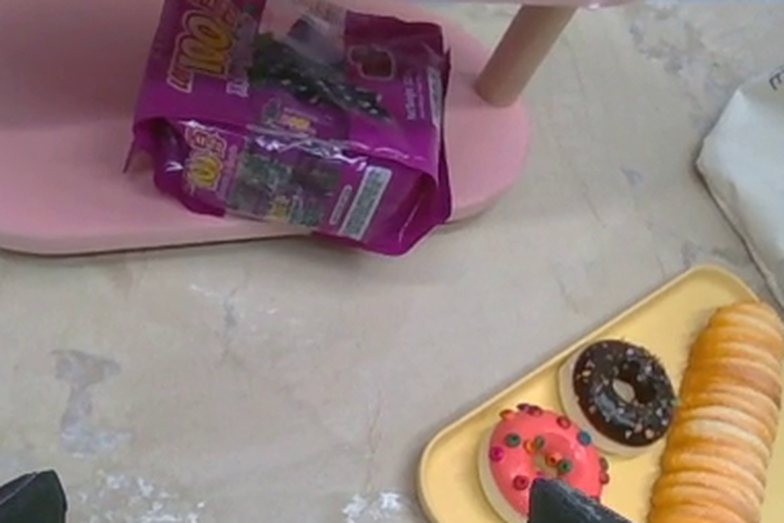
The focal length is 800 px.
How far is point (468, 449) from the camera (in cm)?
43.9
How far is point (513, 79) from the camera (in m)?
0.516
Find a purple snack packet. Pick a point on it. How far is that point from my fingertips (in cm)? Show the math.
Where the fingertips would meet: pixel (291, 495), depth ≈ 14.8 cm
Purple snack packet: pixel (284, 110), depth ≈ 39.2 cm
Ahead = object depth − fingertip depth = 39.2 − 14.8 = 24.4 cm
Right of the fingertips ≈ -1.7 cm
Down from the fingertips ≈ -14.8 cm
Distance = √(ahead² + right² + down²) = √(24.4² + (-1.7)² + (-14.8)²) = 28.6 cm
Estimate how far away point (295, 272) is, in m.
0.462
